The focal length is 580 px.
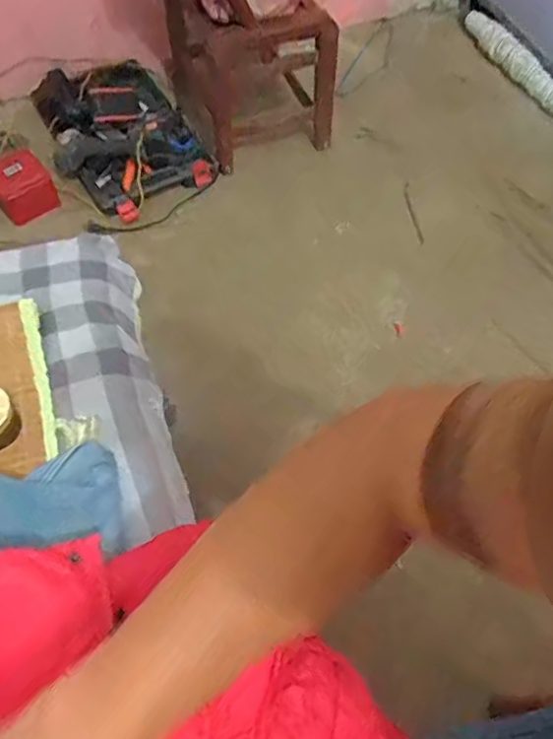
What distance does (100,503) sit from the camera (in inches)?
21.44

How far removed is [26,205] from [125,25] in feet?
1.663

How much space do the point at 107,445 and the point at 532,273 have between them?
965 mm

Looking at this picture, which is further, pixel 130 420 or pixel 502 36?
pixel 502 36

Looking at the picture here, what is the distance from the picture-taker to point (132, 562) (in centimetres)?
48.2

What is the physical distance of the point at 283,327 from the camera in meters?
1.204

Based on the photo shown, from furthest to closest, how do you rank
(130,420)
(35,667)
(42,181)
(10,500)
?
(42,181)
(130,420)
(10,500)
(35,667)

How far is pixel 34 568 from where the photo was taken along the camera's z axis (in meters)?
0.439

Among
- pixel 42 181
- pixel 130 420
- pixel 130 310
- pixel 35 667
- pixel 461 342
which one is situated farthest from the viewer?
pixel 42 181

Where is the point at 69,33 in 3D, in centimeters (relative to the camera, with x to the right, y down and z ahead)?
(-49.1, -79.6, 138.2)

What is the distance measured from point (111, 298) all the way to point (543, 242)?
885 mm

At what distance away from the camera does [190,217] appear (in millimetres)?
1270

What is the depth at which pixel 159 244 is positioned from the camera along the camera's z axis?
4.115 ft

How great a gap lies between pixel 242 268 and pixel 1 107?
77.3cm

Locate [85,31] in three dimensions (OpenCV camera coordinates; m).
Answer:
(-0.454, -0.802, 1.383)

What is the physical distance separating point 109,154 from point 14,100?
372 millimetres

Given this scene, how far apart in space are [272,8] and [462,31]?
2.120 ft

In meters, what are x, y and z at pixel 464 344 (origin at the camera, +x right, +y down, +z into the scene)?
(0.341, -0.045, 1.056)

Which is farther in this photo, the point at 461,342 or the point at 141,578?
the point at 461,342

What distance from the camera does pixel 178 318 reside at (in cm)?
127.3

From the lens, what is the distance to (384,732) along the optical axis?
381 millimetres

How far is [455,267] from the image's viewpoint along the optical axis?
128.2cm

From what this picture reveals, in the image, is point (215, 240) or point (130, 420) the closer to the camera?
point (130, 420)
